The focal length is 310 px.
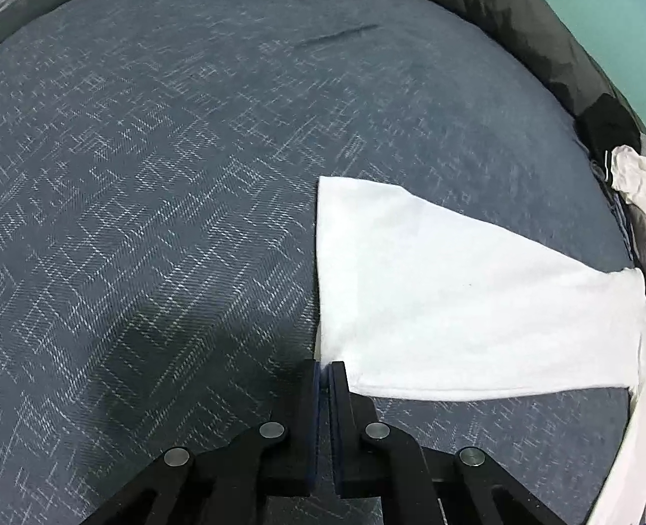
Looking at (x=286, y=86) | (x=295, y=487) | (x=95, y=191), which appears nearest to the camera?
(x=295, y=487)

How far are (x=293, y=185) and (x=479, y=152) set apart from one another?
0.17m

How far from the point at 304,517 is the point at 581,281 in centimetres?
26.3

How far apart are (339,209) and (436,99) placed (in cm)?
17.1

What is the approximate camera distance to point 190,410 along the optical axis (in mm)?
95

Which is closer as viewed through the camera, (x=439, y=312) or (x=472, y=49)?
(x=439, y=312)

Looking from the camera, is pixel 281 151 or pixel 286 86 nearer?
pixel 281 151

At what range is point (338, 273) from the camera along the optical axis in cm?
13.3

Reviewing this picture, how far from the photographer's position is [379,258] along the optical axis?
14.2 centimetres

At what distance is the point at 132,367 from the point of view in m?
0.09

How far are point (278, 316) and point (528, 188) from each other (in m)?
0.25

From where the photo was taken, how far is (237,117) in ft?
0.47

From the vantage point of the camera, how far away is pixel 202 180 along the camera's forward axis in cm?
12.6

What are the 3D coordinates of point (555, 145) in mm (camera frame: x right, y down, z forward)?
(344, -183, 340)

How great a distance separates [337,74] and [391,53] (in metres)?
0.10

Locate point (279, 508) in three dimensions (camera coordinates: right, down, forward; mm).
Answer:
(-17, 93, 90)

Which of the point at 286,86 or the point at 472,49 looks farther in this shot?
the point at 472,49

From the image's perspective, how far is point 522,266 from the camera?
171mm

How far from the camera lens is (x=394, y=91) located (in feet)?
0.67

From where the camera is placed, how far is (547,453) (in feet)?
0.44

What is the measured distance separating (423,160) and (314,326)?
0.12 meters

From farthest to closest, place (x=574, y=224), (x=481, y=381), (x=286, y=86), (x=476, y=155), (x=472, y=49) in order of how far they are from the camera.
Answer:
1. (x=472, y=49)
2. (x=574, y=224)
3. (x=476, y=155)
4. (x=286, y=86)
5. (x=481, y=381)

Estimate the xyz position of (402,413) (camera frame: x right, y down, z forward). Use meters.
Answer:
(0.035, 0.065, 0.120)
